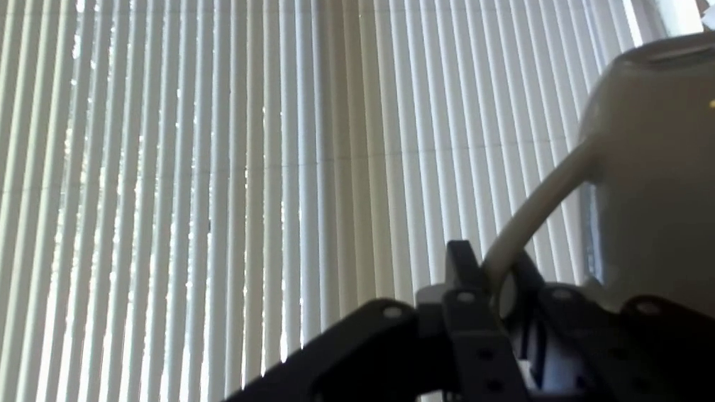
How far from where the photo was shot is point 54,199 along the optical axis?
2.145ft

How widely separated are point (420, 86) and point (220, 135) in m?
0.266

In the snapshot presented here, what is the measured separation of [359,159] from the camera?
662mm

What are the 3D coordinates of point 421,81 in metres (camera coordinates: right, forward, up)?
(0.086, 0.694, 0.160)

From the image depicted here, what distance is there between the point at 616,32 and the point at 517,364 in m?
0.753

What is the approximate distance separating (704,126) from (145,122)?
2.169 ft

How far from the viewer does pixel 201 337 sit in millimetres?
611

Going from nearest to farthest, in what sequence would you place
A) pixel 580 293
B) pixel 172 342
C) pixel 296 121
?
pixel 580 293 < pixel 172 342 < pixel 296 121

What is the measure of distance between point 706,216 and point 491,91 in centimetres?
58.7

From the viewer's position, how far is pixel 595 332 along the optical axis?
0.102 meters

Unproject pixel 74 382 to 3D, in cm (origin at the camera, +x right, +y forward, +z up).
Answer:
(-31.5, 60.4, -20.4)

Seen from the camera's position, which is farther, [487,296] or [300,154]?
[300,154]

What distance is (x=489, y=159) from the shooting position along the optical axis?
0.660m

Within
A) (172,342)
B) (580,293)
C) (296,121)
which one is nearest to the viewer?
(580,293)

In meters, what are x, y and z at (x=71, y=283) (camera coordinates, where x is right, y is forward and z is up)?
(-0.332, 0.630, -0.097)

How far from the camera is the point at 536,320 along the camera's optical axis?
124mm

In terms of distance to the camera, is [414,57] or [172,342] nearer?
[172,342]

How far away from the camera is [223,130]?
675 mm

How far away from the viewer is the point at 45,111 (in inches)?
26.96

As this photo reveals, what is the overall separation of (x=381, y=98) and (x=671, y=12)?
0.424m

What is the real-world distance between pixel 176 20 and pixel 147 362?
0.441 metres

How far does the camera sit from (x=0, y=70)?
27.61 inches

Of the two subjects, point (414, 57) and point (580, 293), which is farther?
point (414, 57)
